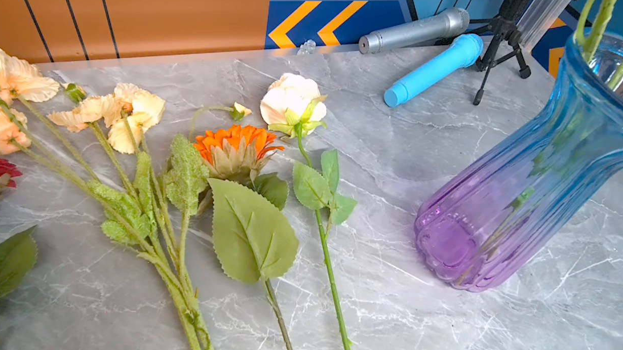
Operator: Suppose the vase gets bumped rightward in the photo. Does that move it toward the centre?
Robot: no
Operator: If a vertical crop line were drawn between the vase and the white rose at <292, 99>, which side, left or right, should you keep to retain the white rose at <292, 99>?
Robot: left
Operator: Leaving out the nearer of the grey microphone and the vase to the camera, is the grey microphone the one left?
Robot: yes
Operator: After spinning the image a half circle, would the grey microphone lie right or left of centre?
Robot: left
Operator: Suppose a fan blew on the grey microphone from the side that faces away from the centre of the picture. Which way would it get pushed, left or right?
Robot: left
Operator: With y pointing up, when moving the mouse from the vase to the grey microphone, is the vertical offset negative or positive?
Robot: positive
